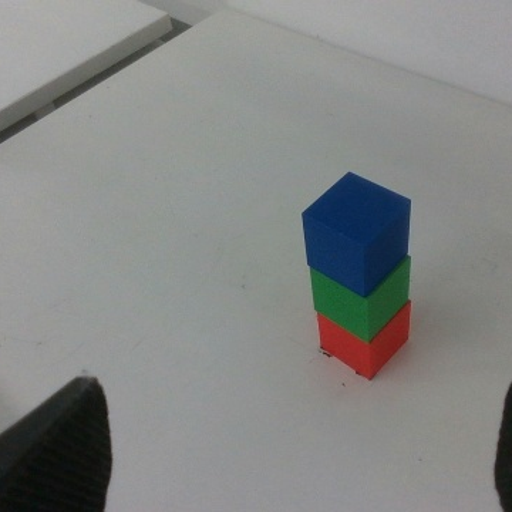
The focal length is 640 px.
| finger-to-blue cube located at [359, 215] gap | 289 mm |
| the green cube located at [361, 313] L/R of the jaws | right |
